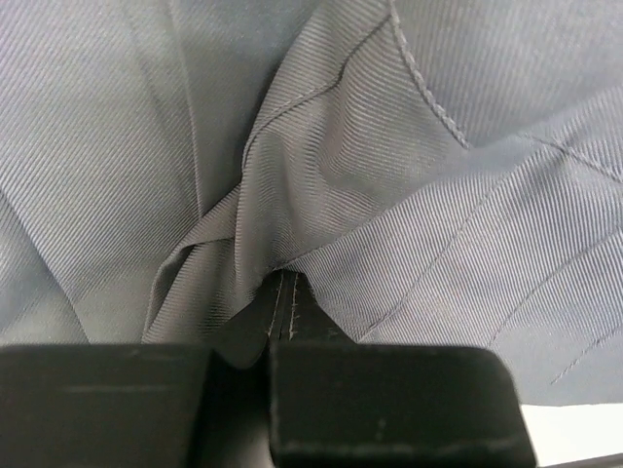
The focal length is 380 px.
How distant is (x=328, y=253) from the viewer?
0.13 meters

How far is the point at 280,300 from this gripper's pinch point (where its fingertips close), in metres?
0.04

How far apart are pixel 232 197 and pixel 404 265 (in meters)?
0.06

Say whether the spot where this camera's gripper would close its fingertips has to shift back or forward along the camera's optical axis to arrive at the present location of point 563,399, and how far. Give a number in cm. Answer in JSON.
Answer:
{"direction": "forward", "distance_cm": 3.5}

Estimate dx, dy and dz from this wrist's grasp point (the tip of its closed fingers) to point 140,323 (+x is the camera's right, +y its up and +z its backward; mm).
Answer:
(-59, -17, -1)

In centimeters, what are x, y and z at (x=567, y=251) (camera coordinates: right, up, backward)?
(9.3, -0.5, -13.4)

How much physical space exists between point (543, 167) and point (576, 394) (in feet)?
0.42

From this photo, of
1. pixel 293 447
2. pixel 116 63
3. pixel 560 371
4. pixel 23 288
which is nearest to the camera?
pixel 293 447

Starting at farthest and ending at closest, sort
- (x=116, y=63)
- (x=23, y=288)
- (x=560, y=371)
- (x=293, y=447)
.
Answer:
1. (x=560, y=371)
2. (x=23, y=288)
3. (x=116, y=63)
4. (x=293, y=447)

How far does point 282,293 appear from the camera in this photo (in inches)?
4.65

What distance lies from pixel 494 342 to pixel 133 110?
0.16 m

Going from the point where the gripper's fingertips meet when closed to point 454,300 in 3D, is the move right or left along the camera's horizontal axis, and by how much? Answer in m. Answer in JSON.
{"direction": "right", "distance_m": 0.062}

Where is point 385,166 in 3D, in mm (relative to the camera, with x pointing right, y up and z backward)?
(23, 20, -106)

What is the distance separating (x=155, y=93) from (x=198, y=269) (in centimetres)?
5.7

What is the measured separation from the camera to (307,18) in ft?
0.34

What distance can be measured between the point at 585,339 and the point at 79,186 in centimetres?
19.9

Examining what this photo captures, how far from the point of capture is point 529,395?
0.597 feet

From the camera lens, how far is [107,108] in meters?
0.11

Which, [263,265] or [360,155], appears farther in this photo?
[263,265]

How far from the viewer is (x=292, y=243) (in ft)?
0.44

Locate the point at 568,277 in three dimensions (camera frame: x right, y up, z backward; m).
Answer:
(0.097, -0.015, -0.139)

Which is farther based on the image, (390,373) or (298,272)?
(298,272)

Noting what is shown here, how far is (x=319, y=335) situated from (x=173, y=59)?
0.271 feet

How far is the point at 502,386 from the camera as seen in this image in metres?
0.03

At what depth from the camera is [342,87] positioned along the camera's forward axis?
100 millimetres

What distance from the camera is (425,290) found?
142mm
